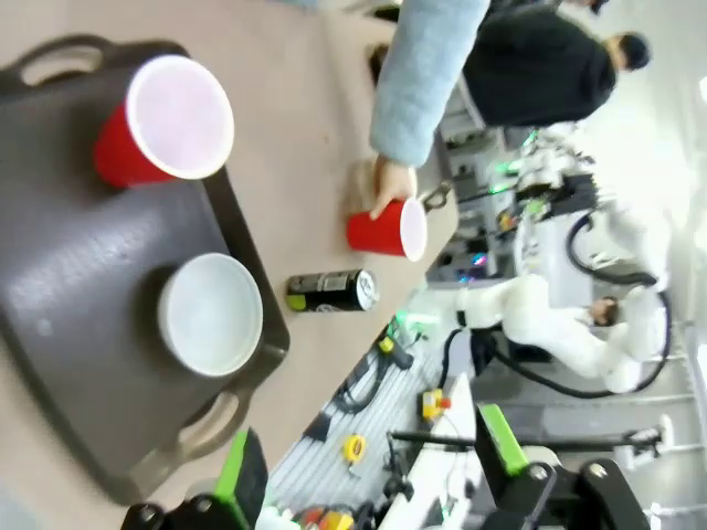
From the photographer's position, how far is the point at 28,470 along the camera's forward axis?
232mm

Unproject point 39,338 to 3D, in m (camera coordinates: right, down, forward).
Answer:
(-0.255, 0.054, 0.263)

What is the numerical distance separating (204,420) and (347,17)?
754 mm

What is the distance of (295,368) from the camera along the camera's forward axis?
0.530 meters

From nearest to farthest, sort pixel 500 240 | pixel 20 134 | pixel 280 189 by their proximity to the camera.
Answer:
pixel 20 134
pixel 280 189
pixel 500 240

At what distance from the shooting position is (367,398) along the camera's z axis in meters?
0.922

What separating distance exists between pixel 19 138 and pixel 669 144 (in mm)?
4465

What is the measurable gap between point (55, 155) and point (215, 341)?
235mm

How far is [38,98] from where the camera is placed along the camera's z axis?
25.3 cm

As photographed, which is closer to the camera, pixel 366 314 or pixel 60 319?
pixel 60 319

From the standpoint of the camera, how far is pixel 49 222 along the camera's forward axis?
274 millimetres

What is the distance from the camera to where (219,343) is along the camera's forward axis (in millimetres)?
380

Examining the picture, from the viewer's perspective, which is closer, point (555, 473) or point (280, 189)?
point (555, 473)

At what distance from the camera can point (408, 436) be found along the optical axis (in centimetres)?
84.9

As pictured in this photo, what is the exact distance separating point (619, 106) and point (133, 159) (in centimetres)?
422.6

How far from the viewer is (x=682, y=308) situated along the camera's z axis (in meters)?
2.983

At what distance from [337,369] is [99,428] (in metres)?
0.367

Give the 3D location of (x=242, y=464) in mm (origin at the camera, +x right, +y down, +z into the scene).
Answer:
(-30, 55, 105)

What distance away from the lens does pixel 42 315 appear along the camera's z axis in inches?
10.52

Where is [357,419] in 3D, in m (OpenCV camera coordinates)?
(0.029, 0.338, 0.891)

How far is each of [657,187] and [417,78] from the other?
4058 mm

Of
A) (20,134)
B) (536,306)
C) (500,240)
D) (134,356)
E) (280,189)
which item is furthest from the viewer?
(500,240)

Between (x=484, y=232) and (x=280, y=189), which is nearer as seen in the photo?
(x=280, y=189)
